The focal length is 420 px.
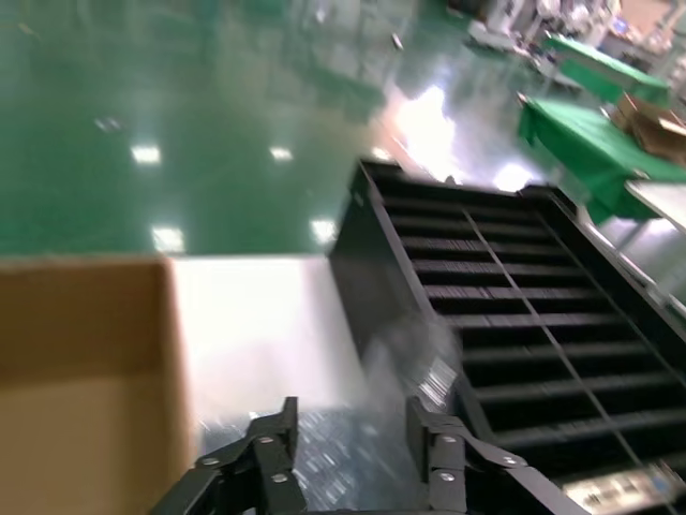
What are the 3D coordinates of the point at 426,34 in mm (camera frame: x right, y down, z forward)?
(1094, -2804, 5320)

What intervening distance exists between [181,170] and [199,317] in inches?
65.76

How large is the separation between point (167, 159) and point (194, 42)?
157.8 centimetres

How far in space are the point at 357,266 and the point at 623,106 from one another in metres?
1.877

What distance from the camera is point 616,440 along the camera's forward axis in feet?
1.209

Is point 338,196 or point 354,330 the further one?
point 338,196

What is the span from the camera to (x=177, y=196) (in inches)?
71.64

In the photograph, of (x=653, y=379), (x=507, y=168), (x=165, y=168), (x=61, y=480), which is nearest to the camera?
(x=61, y=480)

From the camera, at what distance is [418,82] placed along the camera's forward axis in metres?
3.907

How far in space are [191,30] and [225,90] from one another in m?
0.997

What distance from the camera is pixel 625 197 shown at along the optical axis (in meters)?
1.408

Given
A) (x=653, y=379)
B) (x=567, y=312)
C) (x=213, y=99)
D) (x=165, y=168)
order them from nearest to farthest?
(x=653, y=379), (x=567, y=312), (x=165, y=168), (x=213, y=99)

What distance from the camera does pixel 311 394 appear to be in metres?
0.443

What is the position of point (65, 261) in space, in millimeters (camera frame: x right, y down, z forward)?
(-195, 4, 296)

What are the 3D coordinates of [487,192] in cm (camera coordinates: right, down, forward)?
(20.8, -8.9, 59.5)

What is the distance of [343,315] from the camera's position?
53.5cm

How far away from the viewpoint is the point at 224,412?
401 millimetres

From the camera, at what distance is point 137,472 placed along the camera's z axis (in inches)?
13.47

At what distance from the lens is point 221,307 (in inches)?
19.27

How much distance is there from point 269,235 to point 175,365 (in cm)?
155.7

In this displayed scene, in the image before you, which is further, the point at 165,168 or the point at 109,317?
the point at 165,168

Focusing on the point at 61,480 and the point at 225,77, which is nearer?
the point at 61,480

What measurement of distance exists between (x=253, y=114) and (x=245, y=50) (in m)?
1.027
